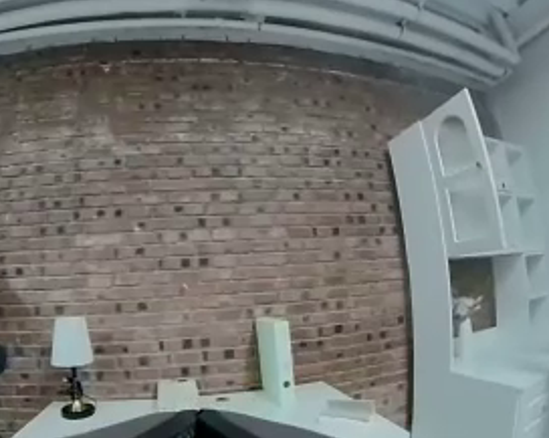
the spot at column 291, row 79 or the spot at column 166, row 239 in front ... the spot at column 166, row 239
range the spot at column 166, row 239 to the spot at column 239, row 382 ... 0.7 m
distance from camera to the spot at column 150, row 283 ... 1.2 m
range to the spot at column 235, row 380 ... 1.2 m
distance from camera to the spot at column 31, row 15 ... 1.1 m
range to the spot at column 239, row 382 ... 1.2 m
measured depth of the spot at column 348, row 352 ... 1.4 m
